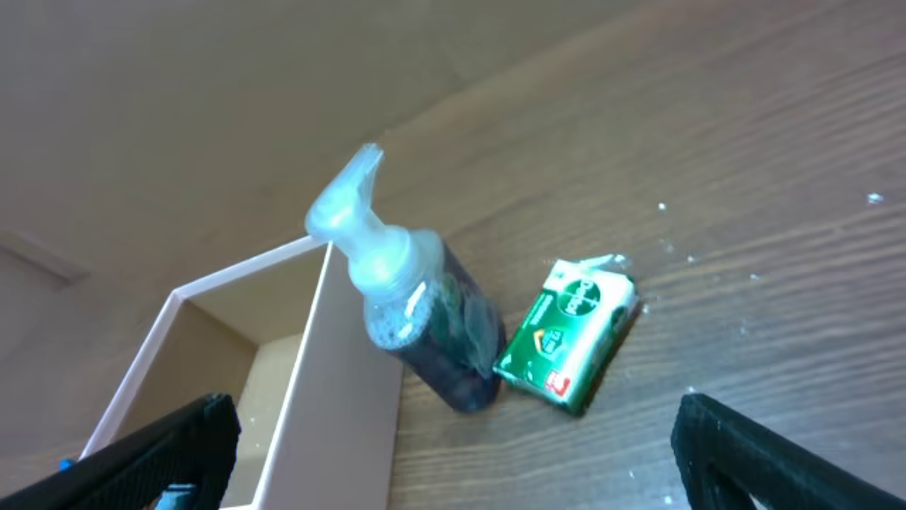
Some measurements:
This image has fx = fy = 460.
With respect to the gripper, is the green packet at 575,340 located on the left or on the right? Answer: right
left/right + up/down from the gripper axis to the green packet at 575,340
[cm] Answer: 7 to the right, then 9 down
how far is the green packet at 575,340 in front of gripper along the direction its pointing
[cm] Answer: 15
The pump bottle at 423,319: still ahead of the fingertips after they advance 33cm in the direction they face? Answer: no
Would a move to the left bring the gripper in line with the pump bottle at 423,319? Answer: yes
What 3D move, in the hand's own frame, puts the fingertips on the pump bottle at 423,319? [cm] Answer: 1 to the left, then 6 down, then 14 forward
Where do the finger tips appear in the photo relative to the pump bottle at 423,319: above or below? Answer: below
